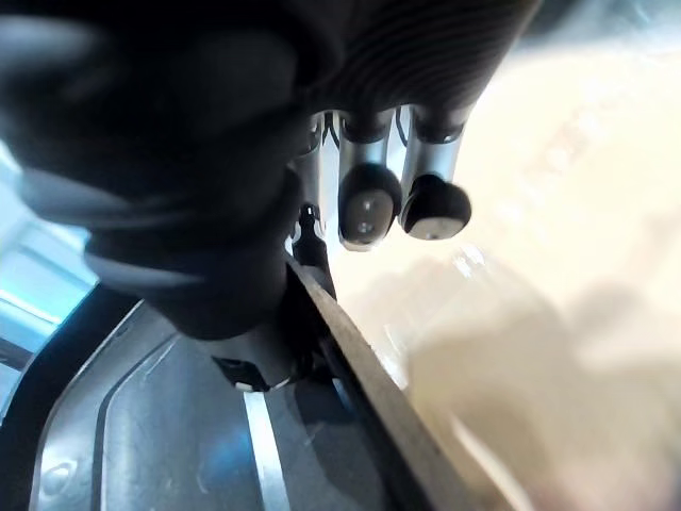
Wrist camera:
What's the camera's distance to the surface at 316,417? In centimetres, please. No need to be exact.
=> 8 cm from the camera.
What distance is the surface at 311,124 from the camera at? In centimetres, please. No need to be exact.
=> Looks like 7 cm.
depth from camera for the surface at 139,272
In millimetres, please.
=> Around 71 mm.
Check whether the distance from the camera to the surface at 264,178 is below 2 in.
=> nope
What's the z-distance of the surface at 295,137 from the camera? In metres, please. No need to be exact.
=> I'd say 0.06 m.
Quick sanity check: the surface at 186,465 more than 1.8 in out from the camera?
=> yep
